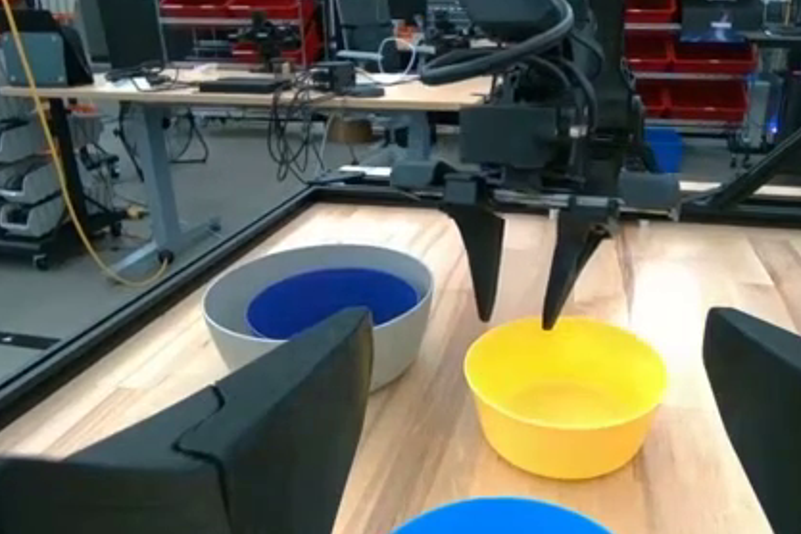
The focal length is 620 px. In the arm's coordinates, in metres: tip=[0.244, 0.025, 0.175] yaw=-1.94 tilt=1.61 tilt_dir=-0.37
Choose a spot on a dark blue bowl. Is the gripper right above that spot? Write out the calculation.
Dark blue bowl: pixel (296, 302)
Going straight down, the gripper lands: below the picture
Gap right in the picture: about -0.154 m
Gap up in the picture: about 0.333 m
Picture right, in the arm's axes = (cos(yaw), sin(yaw)) = (cos(-1.94), sin(-1.94)) = (-0.361, -0.933)
Picture up, in the arm's axes = (-sin(yaw), cos(yaw)) = (0.933, -0.361)
Move = gap right * picture right + gap up * picture up = -0.154 * (-0.361, -0.933) + 0.333 * (0.933, -0.361) = (0.366, 0.023) m
Goal = tip + move = (0.244, 0.025) + (0.366, 0.023) = (0.610, 0.048) m
Length of the move = sqrt(0.366^2 + 0.023^2) = 0.367 m
Lined up (within 0.02 m)? 0.367 >= 0.02, so no
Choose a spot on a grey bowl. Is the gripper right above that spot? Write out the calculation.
Grey bowl: pixel (237, 287)
Going straight down, the gripper lands: below the picture
Gap right in the picture: about -0.192 m
Gap up in the picture: about 0.321 m
Picture right, in the arm's axes = (cos(yaw), sin(yaw)) = (cos(-1.94), sin(-1.94)) = (-0.361, -0.933)
Picture up, in the arm's axes = (-sin(yaw), cos(yaw)) = (0.933, -0.361)
Move = gap right * picture right + gap up * picture up = -0.192 * (-0.361, -0.933) + 0.321 * (0.933, -0.361) = (0.369, 0.063) m
Goal = tip + move = (0.244, 0.025) + (0.369, 0.063) = (0.613, 0.088) m
Length of the move = sqrt(0.369^2 + 0.063^2) = 0.374 m
Lined up (within 0.02 m)? 0.374 >= 0.02, so no
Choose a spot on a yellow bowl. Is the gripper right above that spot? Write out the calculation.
Yellow bowl: pixel (569, 381)
Going straight down, the gripper lands: below the picture
Gap right in the picture: about 0.047 m
Gap up in the picture: about 0.266 m
Picture right, in the arm's axes = (cos(yaw), sin(yaw)) = (cos(-1.94), sin(-1.94)) = (-0.361, -0.933)
Picture up, in the arm's axes = (-sin(yaw), cos(yaw)) = (0.933, -0.361)
Move = gap right * picture right + gap up * picture up = 0.047 * (-0.361, -0.933) + 0.266 * (0.933, -0.361) = (0.231, -0.140) m
Goal = tip + move = (0.244, 0.025) + (0.231, -0.140) = (0.475, -0.115) m
Length of the move = sqrt(0.231^2 + (-0.140)^2) = 0.270 m
Lined up (within 0.02 m)? 0.270 >= 0.02, so no
